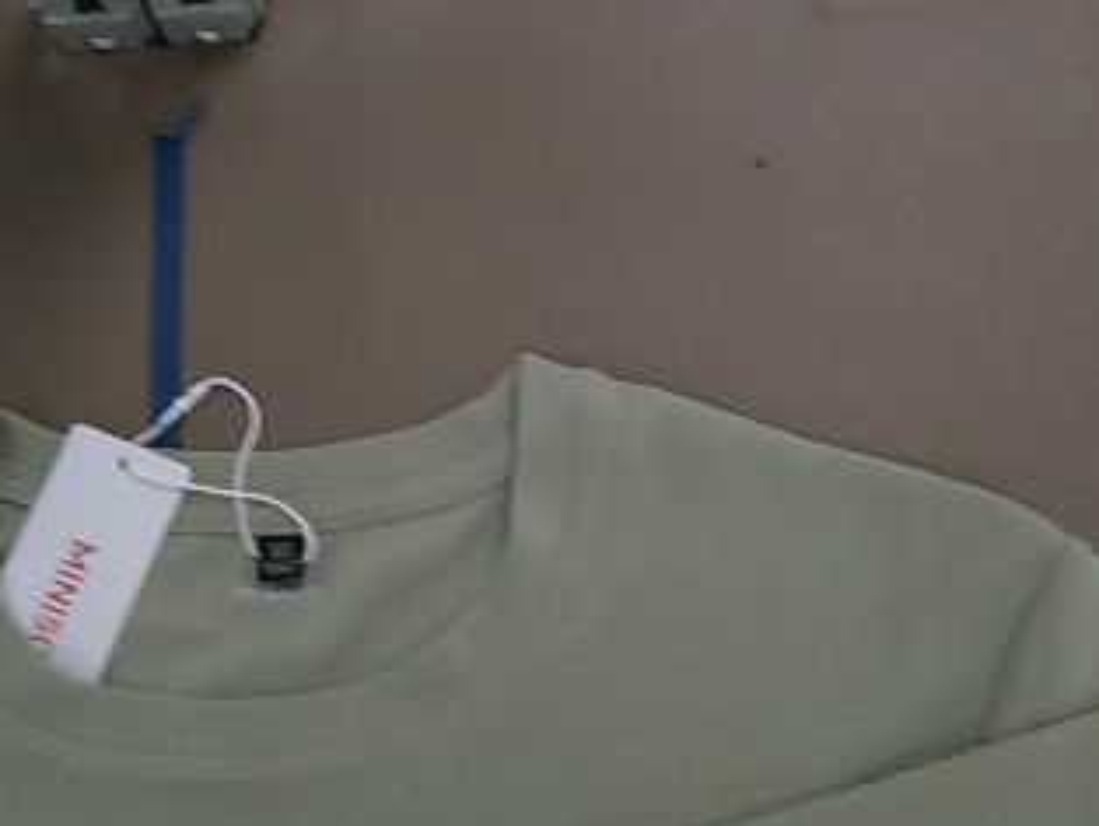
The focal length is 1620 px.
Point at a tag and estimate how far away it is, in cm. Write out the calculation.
Pixel: (78, 565)
Endpoints: (39, 649), (131, 445)
Apparent span = √((131 − 39)² + (649 − 445)²) = 224 px
Physical span ≈ 6.7 cm
Depth = focal length × physical span / apparent span = 1620 × 6.7 / 224 = 48.5 cm
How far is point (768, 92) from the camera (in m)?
0.509
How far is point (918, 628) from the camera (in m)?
0.473
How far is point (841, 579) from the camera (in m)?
0.478
